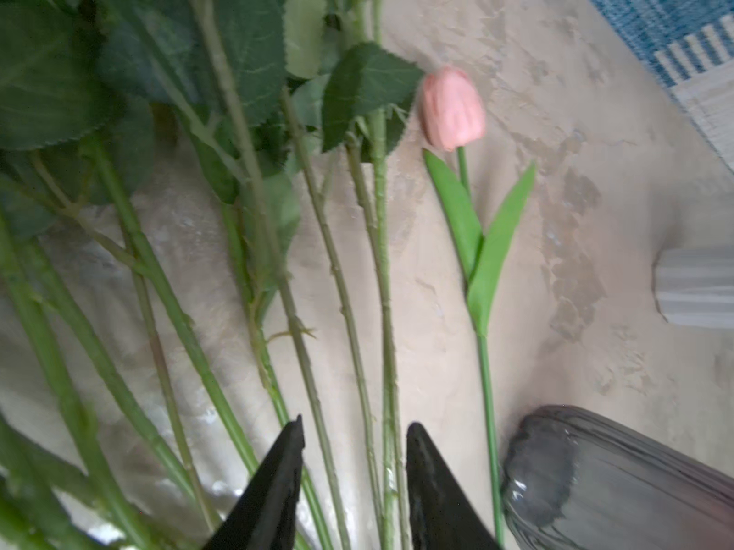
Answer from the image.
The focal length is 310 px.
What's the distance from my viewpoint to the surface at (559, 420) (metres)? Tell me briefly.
Roughly 0.22 meters.
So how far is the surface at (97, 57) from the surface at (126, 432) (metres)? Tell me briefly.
Approximately 0.13 meters.
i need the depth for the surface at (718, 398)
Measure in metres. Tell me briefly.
0.43 meters from the camera.
